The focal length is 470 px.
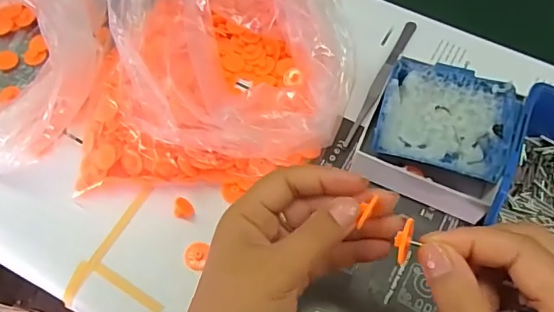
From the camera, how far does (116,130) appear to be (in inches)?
15.73

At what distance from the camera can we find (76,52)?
0.396 meters

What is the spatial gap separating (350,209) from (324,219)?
14 millimetres

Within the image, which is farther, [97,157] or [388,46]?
[388,46]

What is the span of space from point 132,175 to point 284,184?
172 mm

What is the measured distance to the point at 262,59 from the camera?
45.4 cm

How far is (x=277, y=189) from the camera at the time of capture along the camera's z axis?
0.272 metres

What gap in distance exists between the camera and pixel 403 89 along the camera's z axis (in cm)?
40.6

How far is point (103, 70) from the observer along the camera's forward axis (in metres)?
0.420

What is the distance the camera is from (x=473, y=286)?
8.60 inches

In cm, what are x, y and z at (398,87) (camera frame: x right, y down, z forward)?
(9.8, -5.7, 39.5)

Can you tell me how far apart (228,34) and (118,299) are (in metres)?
0.262

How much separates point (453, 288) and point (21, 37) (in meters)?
0.461

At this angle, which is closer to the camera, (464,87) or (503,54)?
(464,87)

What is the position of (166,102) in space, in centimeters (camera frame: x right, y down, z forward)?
(-9.1, -4.4, 38.3)

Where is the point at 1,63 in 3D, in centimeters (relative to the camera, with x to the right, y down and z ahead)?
(-27.2, -9.1, 45.4)

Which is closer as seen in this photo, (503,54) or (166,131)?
(166,131)

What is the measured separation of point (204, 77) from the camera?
414 mm

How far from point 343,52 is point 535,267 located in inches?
9.35

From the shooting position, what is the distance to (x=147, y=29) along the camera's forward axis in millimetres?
448

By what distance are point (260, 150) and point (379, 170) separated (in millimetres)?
96
